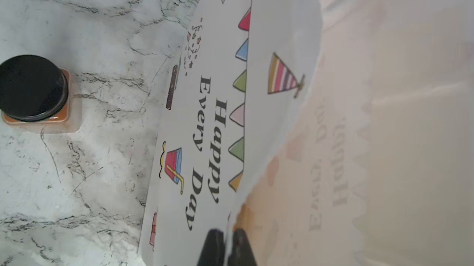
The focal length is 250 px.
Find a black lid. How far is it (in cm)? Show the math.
Position in the image: (28, 85)
Endpoints: (28, 54), (28, 121)
Size in pixels = 121 - 54 = 67 px
Real size ≈ 4.3 cm
Depth = focal length × real size / size in pixels = 250 × 4.3 / 67 = 16.0 cm
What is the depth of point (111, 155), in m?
0.278
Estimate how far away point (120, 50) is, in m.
0.304
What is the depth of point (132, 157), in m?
0.286
